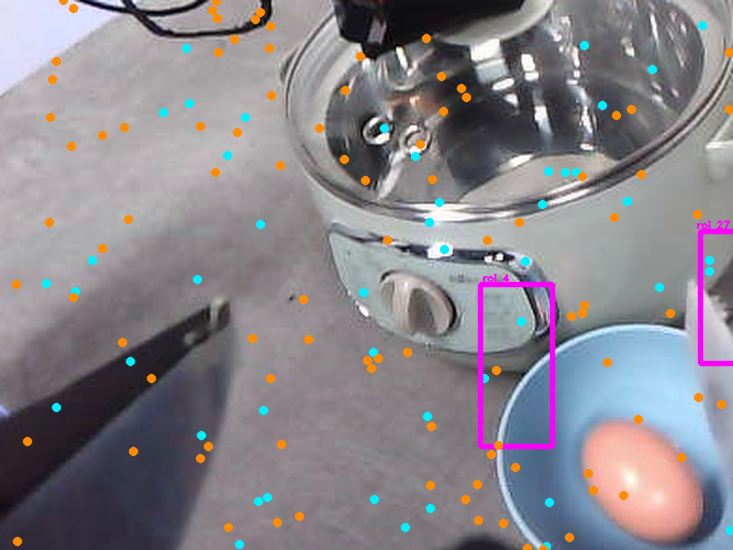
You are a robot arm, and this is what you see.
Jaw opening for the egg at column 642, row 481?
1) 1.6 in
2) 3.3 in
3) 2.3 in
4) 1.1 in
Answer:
1)
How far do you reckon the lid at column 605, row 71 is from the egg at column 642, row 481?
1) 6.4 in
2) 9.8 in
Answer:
2)
